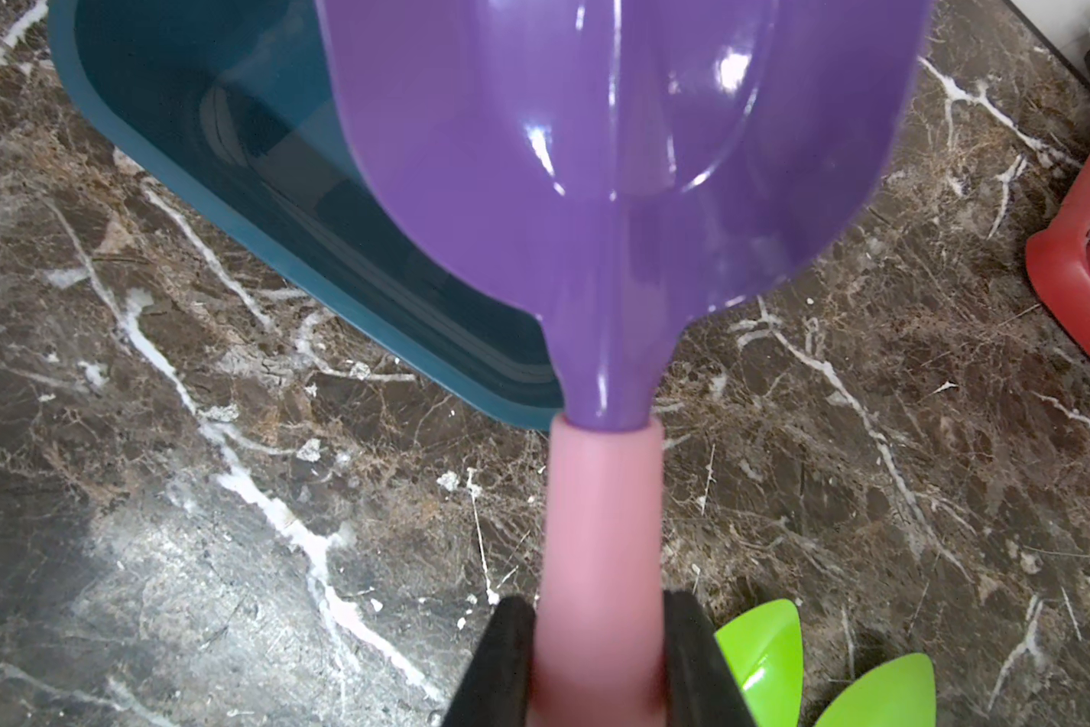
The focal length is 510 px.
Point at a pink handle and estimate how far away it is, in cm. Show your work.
Location: (596, 697)
Endpoints: (538, 604), (662, 604)
Apparent size = 662 - 538 = 124 px
Physical size ≈ 1.9 cm
Depth = focal length * physical size / apparent size = 510 * 1.9 / 124 = 7.8 cm
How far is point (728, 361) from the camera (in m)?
0.288
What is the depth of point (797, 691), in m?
0.255
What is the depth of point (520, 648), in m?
0.078
